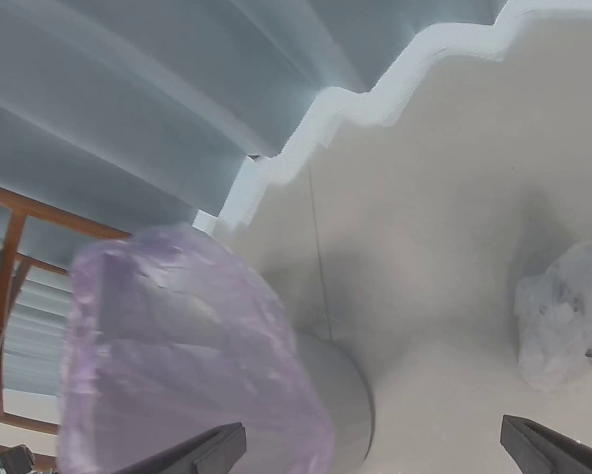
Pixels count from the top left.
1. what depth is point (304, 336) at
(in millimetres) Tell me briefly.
284mm from the camera.
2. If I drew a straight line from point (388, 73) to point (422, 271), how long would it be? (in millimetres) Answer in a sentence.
That's roughly 384mm.
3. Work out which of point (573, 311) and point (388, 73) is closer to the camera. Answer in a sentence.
Point (573, 311) sits closer.
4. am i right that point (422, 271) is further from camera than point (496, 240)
yes
